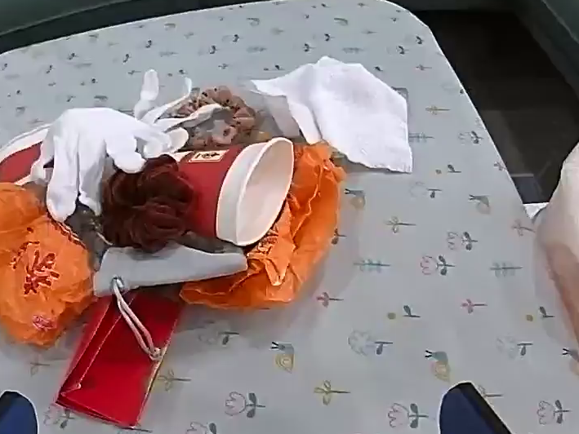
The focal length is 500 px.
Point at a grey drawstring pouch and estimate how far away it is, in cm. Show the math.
Location: (168, 270)
Endpoints: (94, 274), (241, 250)
Size in pixels = √((241 - 94)² + (274 - 250)²) = 149 px
Physical size ≈ 9.6 cm
Distance = focal length · physical size / size in pixels = 500 · 9.6 / 149 = 32.2 cm
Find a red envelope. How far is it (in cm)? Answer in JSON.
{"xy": [118, 367], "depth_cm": 31.4}
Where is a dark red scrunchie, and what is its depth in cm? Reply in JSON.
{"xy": [146, 203], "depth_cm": 32.8}
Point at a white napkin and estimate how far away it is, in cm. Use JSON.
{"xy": [347, 115], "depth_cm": 39.5}
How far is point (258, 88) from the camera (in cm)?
40.4
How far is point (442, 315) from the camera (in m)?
0.308
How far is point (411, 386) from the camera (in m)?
0.285
